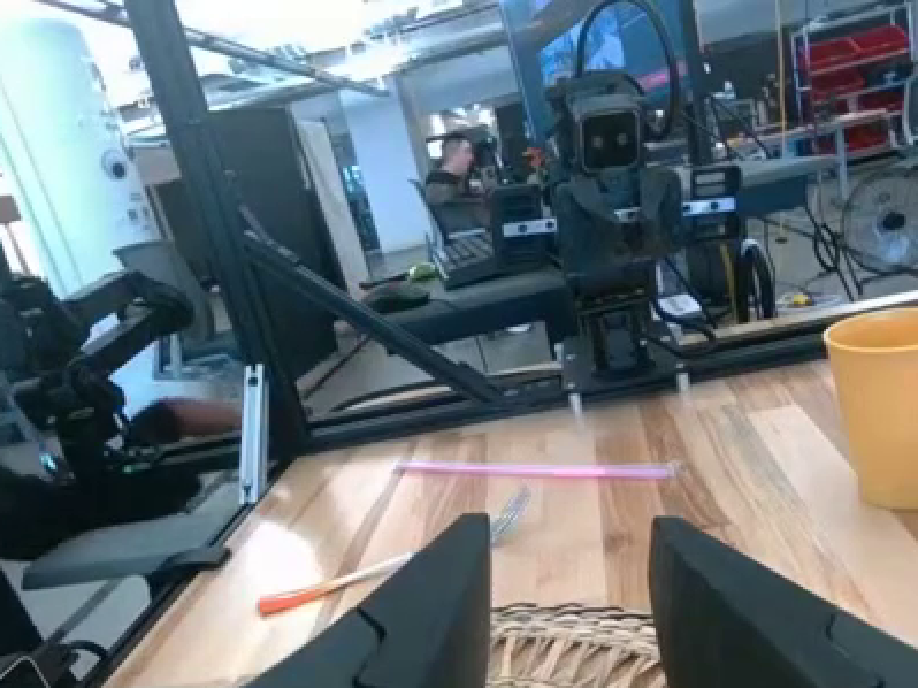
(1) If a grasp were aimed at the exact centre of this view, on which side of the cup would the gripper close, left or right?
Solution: left
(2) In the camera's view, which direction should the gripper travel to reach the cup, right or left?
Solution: right
